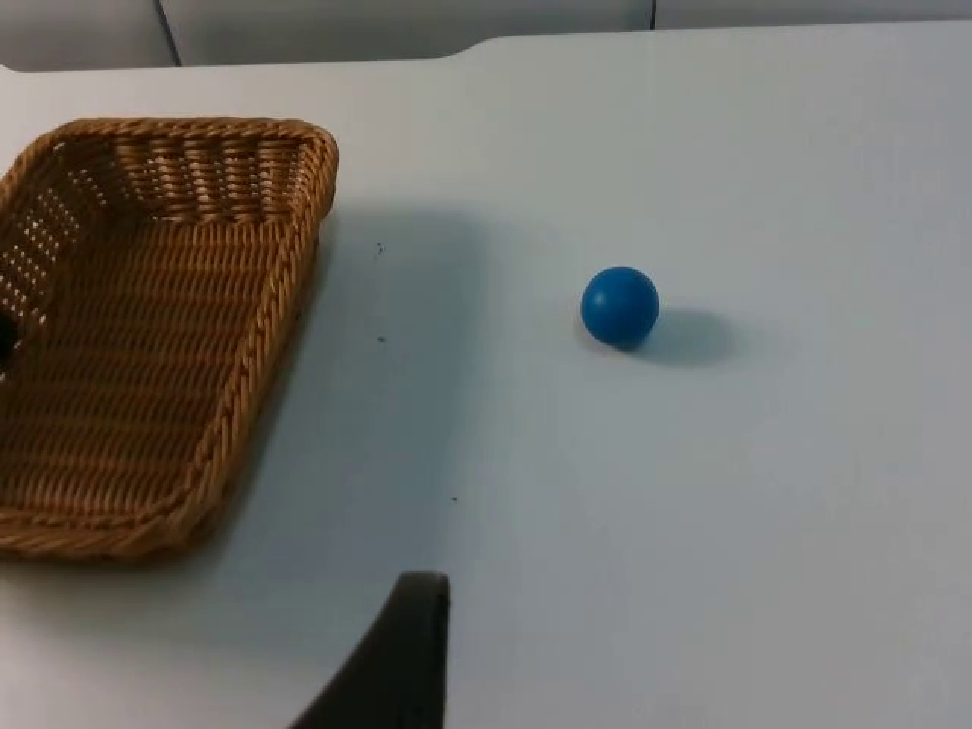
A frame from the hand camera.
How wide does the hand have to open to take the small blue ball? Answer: 1.7 inches
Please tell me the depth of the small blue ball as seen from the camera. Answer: 19.5 inches
